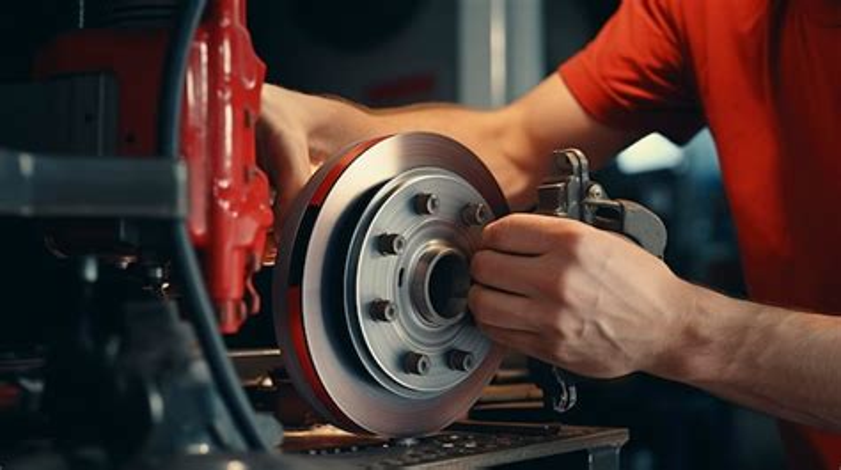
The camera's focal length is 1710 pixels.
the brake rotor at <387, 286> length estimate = 0.28 metres
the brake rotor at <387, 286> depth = 1.57 metres
